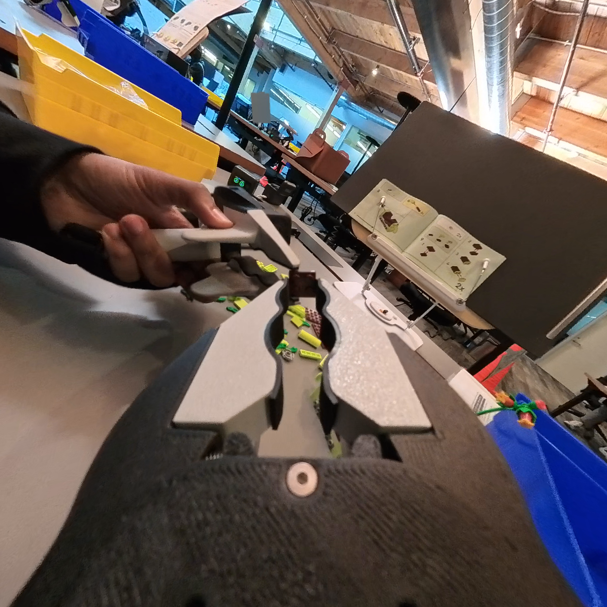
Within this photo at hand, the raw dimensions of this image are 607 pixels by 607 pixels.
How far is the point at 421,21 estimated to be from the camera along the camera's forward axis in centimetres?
278.2

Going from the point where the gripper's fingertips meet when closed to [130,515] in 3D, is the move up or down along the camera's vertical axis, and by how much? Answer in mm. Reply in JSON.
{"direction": "down", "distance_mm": 52}

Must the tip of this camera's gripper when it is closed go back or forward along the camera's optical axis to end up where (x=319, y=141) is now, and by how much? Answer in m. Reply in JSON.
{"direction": "forward", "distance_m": 2.115}

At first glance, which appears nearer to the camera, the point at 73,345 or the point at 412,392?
the point at 412,392

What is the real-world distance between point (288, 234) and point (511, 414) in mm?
355

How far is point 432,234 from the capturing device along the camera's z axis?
470 millimetres

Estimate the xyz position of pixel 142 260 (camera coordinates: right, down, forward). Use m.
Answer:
(-0.118, -0.031, 0.186)

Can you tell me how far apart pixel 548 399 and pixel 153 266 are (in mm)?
5531

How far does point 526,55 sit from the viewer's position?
329.2 cm

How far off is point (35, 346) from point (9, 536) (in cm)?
10.7

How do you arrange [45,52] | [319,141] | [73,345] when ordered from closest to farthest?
1. [73,345]
2. [45,52]
3. [319,141]

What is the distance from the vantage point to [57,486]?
0.128 meters

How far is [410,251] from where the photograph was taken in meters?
0.476

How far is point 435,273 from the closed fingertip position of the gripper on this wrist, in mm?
387

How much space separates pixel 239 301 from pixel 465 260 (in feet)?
1.296

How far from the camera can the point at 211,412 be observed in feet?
0.217

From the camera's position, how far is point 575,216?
414mm

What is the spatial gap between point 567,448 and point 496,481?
16.71 inches

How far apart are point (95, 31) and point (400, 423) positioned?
3.263 ft

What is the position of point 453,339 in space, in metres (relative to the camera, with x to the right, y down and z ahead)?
(2.112, 0.510, 3.586)

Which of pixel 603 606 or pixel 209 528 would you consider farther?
pixel 603 606

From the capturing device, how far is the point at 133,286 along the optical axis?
0.686 feet

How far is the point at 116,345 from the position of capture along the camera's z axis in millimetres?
201

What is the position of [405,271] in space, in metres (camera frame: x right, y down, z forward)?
(0.191, -0.060, 0.478)

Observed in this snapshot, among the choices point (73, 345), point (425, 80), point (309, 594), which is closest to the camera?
point (309, 594)

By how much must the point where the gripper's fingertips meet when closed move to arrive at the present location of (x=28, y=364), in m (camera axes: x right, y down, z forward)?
(-0.173, 0.053, 0.008)

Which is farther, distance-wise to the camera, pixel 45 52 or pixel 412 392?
pixel 45 52
